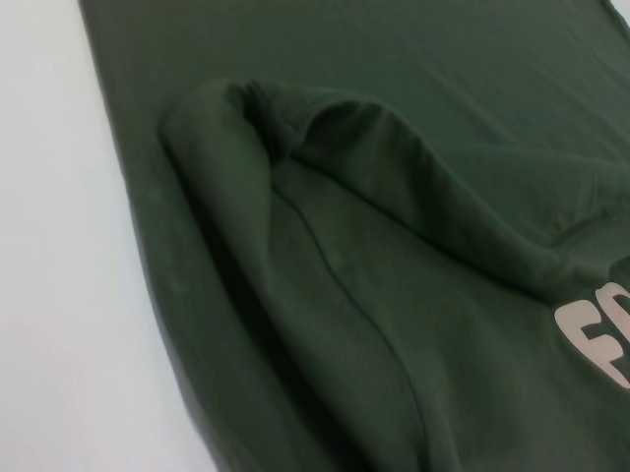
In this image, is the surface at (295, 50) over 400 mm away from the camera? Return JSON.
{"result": false}
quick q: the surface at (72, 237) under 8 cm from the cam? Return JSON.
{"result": false}
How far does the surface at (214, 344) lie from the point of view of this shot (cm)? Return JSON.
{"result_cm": 19.6}
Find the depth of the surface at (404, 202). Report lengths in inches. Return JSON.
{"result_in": 10.4}
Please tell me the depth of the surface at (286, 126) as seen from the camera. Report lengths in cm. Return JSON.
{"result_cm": 23.3}
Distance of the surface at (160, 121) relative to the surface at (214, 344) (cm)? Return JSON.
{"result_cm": 9.4}
